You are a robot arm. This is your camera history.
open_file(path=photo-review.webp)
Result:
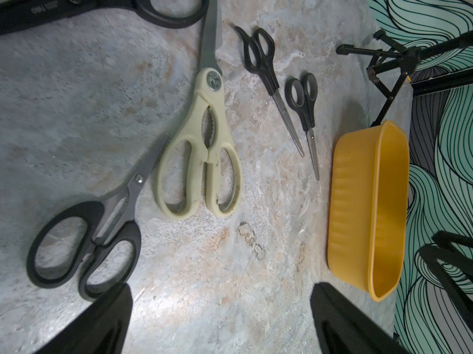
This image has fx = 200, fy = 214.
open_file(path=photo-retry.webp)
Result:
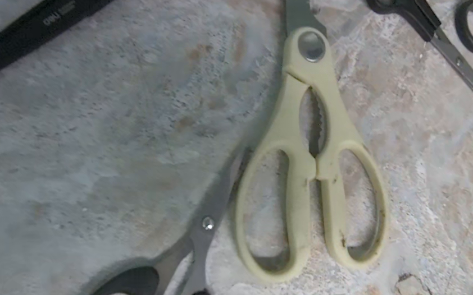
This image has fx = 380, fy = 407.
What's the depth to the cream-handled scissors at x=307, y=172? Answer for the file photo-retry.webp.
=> About 7.3 in.
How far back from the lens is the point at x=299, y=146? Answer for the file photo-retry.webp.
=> About 7.4 in.
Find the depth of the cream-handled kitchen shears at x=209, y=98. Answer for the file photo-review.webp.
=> Its depth is about 6.6 in.
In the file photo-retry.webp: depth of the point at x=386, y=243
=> Close to 7.8 in.
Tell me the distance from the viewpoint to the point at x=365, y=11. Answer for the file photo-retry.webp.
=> I'd estimate 8.6 in.
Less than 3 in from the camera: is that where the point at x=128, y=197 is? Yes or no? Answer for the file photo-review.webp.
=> no
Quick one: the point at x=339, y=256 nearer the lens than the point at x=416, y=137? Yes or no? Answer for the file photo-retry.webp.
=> yes
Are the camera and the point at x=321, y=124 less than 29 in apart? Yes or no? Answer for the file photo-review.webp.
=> yes
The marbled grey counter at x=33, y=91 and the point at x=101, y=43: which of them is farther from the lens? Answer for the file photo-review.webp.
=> The point at x=101, y=43, by depth.
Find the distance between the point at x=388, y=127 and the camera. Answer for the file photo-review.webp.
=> Roughly 12.3 in from the viewpoint.
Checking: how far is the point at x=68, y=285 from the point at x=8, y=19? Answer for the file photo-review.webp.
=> Just about 5.6 in.
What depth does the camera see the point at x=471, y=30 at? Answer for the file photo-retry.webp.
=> Approximately 9.1 in.
